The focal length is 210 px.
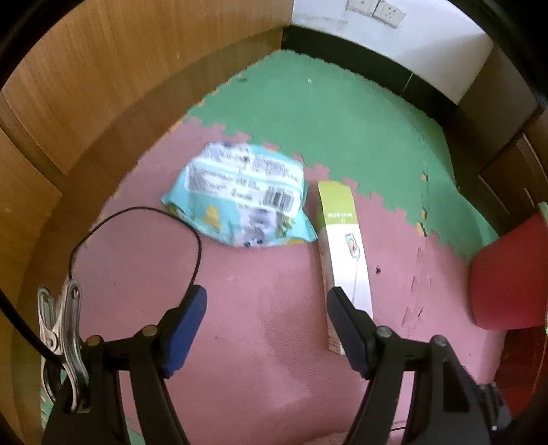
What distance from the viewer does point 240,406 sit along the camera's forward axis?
0.690ft

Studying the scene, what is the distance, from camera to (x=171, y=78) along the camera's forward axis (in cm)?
26.9

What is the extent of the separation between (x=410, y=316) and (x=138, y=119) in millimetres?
559

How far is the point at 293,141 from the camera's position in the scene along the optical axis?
0.375 meters

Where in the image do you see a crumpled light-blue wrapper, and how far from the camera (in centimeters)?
(240,199), 26.5 centimeters

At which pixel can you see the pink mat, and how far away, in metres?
(247, 342), 0.246 metres

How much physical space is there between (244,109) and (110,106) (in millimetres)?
284

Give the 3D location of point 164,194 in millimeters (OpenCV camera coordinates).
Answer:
(-149, -55, 283)

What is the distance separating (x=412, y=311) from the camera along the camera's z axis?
273 millimetres

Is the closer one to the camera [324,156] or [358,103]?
[324,156]

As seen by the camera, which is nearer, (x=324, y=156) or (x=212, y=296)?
(x=212, y=296)

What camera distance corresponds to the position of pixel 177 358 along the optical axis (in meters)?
0.067

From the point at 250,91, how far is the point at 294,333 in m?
0.514

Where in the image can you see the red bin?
(510, 274)

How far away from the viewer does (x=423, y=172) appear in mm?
392

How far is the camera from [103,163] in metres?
0.246

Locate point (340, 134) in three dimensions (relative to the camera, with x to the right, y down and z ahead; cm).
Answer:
(15.9, -21.0, 39.7)

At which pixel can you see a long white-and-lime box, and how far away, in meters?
(343, 250), 0.256 meters

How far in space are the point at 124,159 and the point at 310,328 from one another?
402 millimetres

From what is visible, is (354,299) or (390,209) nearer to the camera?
(354,299)

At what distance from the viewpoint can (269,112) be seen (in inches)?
15.85

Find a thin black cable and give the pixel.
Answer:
(138, 208)
